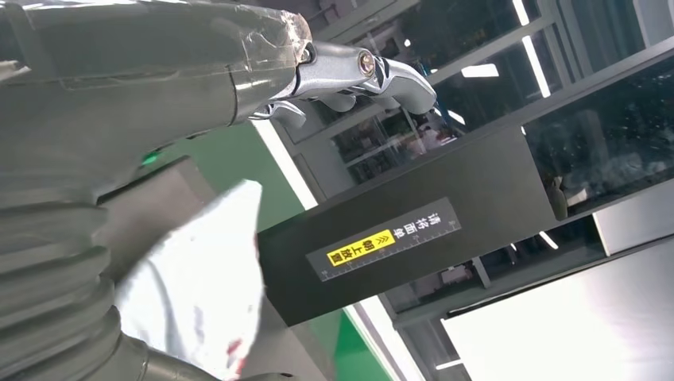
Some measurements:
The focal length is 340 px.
1. Does point 133,259 fall at a range of less than 0.15 m from the camera? Return JSON.
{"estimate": false}
